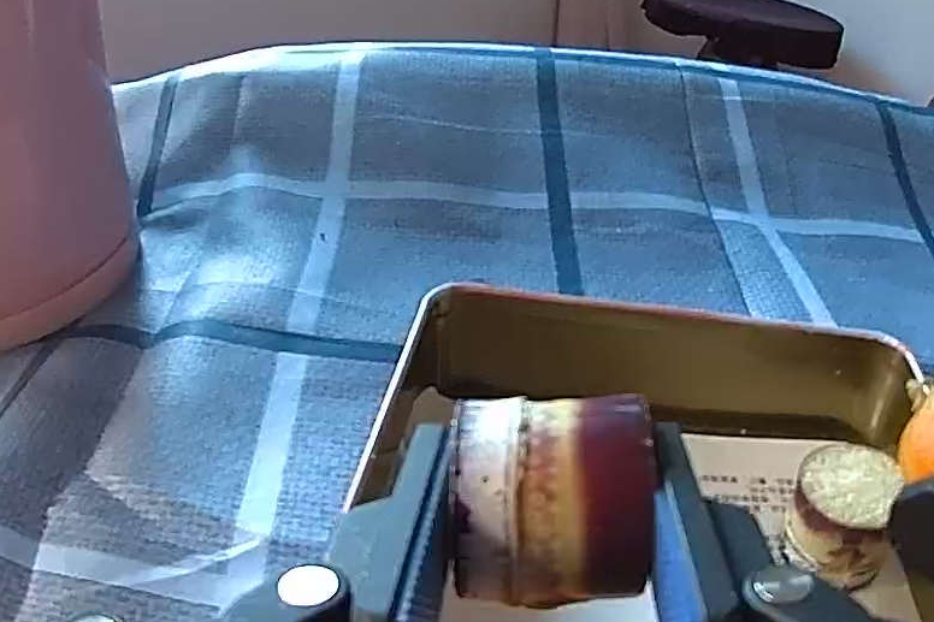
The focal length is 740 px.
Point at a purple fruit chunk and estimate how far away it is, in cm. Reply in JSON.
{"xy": [550, 499], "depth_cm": 9.9}
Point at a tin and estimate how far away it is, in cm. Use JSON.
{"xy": [651, 333], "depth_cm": 21.9}
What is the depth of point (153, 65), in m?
1.050
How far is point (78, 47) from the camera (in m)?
0.241
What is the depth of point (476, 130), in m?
0.359
